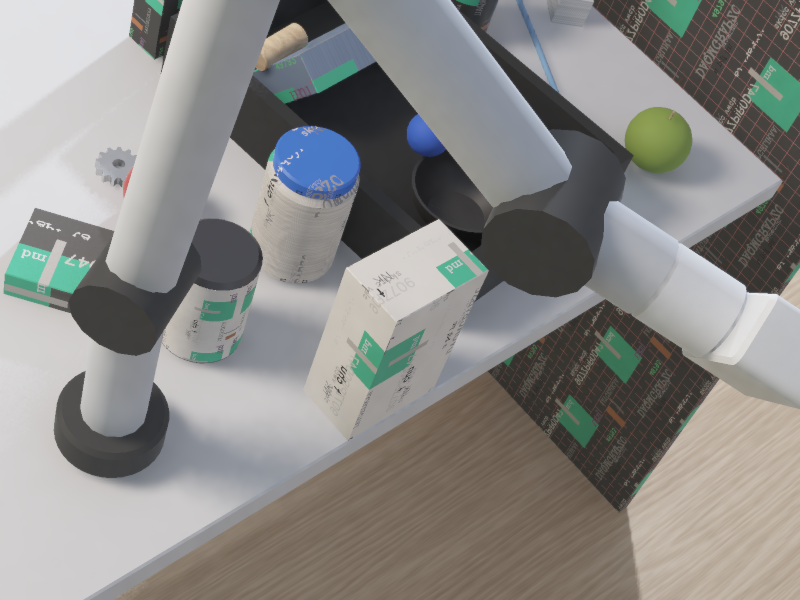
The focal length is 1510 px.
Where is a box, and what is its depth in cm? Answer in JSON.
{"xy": [53, 258], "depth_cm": 126.7}
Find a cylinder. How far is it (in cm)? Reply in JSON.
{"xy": [282, 45], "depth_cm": 143.7}
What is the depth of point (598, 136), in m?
1.459
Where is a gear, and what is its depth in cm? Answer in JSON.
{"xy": [114, 160], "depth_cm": 137.7}
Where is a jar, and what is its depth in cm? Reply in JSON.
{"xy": [305, 203], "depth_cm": 126.3}
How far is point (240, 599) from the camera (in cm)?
216.0
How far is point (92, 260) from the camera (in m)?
1.276
